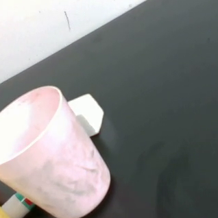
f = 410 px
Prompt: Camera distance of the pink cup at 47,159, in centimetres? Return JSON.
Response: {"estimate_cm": 23.3}

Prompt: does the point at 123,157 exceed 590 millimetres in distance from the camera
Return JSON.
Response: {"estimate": false}

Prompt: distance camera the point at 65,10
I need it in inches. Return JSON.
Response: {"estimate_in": 18.8}

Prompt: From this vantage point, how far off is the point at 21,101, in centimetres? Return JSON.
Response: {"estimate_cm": 28.0}

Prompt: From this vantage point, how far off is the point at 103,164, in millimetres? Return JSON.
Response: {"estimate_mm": 282}

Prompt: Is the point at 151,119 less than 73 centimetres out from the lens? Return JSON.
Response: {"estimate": true}

